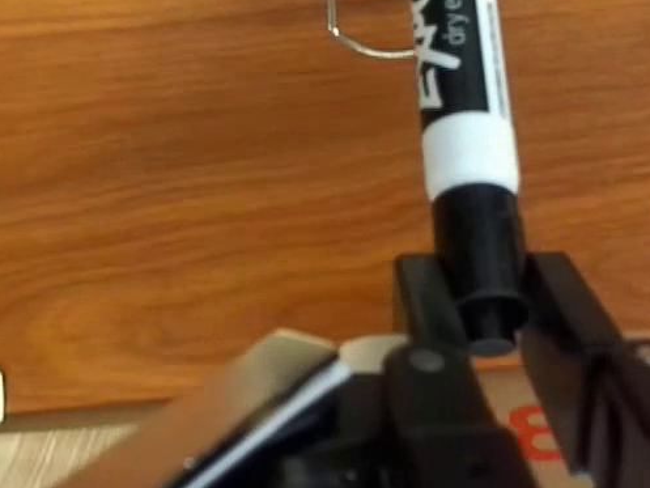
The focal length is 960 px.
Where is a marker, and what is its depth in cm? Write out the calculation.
Pixel: (471, 173)
Endpoints: (418, 89), (505, 82)
Apparent span = sqrt((505 - 418)^2 + (89 - 82)^2) = 87 px
Real span: about 1.7 cm
Depth = focal length * real span / apparent span = 960 * 1.7 / 87 = 18.8 cm
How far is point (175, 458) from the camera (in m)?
0.105
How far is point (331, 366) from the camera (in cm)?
12.5
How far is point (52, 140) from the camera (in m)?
0.354
